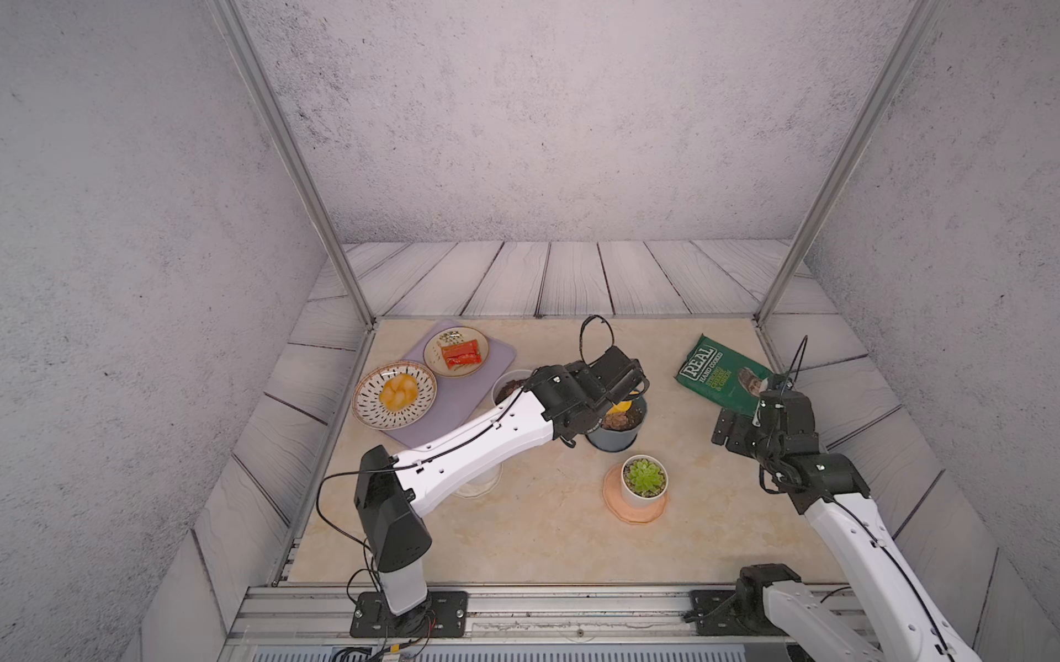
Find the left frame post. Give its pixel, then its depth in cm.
(355, 289), 116.4 cm
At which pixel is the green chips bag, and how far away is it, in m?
(726, 377), 1.051 m
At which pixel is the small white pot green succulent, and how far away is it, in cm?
(644, 477), 79.9 cm
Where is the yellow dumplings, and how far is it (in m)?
(398, 391), 1.021 m
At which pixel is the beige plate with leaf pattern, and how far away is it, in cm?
(436, 363), 111.7 cm
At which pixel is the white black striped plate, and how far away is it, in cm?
(369, 409), 102.0 cm
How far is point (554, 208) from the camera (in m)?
1.011
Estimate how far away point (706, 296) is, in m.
1.218
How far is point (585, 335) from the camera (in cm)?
61.1
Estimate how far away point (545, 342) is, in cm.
118.3
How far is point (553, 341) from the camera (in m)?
1.180
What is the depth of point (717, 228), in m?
1.053
